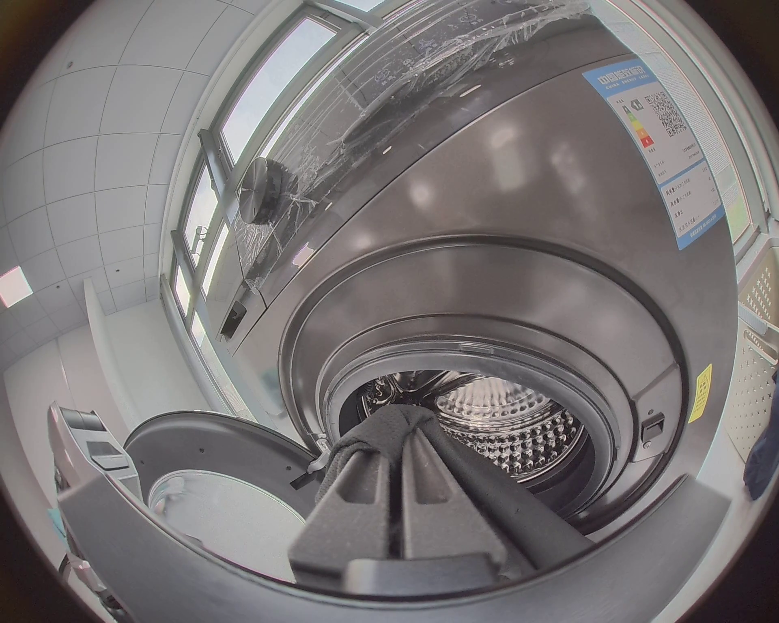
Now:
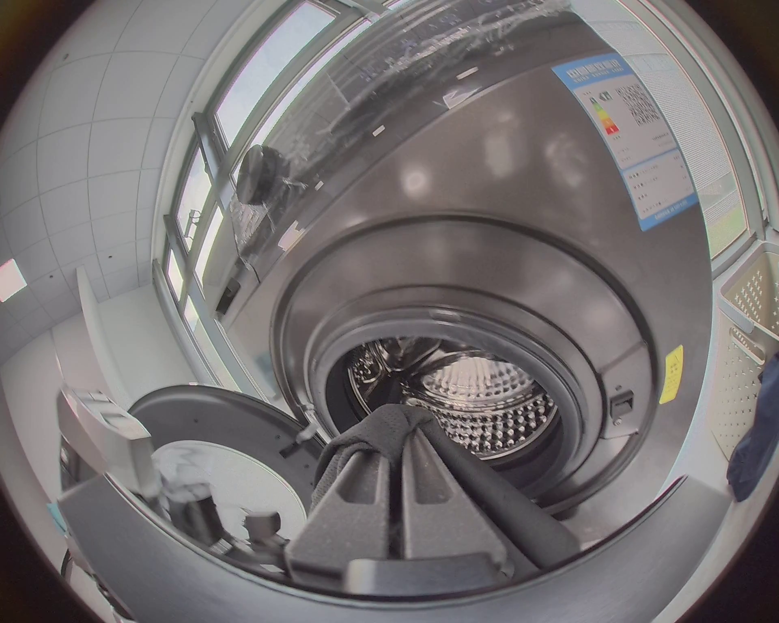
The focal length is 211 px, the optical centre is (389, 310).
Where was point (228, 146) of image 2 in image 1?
[234, 163]
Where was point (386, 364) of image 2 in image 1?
[398, 385]
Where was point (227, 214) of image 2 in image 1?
[232, 232]
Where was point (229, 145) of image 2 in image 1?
[235, 162]
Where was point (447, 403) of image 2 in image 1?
[462, 424]
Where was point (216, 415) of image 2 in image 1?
[222, 444]
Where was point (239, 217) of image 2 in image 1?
[243, 237]
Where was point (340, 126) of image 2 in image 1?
[355, 137]
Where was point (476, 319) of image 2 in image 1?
[510, 352]
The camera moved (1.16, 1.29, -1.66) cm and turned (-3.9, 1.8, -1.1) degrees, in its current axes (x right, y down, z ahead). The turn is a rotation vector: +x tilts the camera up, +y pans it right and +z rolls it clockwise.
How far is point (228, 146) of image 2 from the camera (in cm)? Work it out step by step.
Same point in image 1: (234, 163)
Lens distortion: too large to triangulate
Estimated depth ≈ 111.7 cm
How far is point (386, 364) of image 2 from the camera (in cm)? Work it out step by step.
Same point in image 1: (398, 385)
Lens distortion: small
Corrected for the turn = (398, 385) rotated by (3.9, -1.8, 1.1) degrees = (390, 369)
Parallax in y = 369 - 364 = 5 px, too small to triangulate
Estimated depth ≈ 59.4 cm
